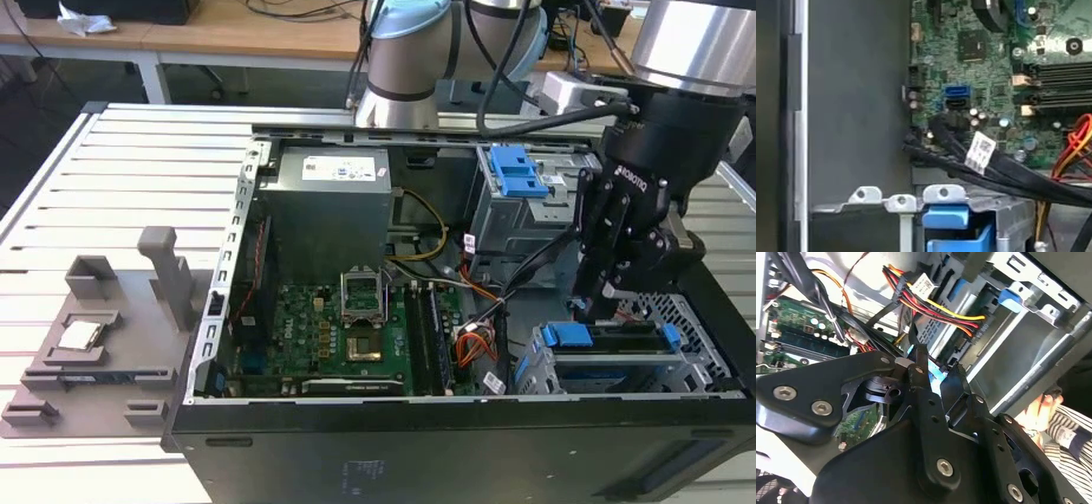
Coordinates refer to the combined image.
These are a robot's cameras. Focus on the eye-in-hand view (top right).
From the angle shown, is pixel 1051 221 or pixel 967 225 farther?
pixel 1051 221

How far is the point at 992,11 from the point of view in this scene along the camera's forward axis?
0.856 ft

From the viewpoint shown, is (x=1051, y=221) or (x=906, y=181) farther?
(x=906, y=181)

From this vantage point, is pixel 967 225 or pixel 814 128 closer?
pixel 967 225

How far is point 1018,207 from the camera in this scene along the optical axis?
0.216 metres

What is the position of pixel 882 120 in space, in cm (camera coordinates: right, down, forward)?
(-2.6, -0.3, 29.2)

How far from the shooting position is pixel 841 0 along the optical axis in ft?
0.832

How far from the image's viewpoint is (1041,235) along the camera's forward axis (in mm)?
244

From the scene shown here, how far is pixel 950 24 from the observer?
332 mm

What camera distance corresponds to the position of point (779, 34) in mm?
190

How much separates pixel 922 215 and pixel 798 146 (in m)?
0.057

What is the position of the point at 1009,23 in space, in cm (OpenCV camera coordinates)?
(5.6, -6.7, 29.2)

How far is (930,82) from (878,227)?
0.111m

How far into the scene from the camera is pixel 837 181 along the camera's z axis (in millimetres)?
234

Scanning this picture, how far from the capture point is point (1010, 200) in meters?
0.217

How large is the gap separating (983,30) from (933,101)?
0.063 meters
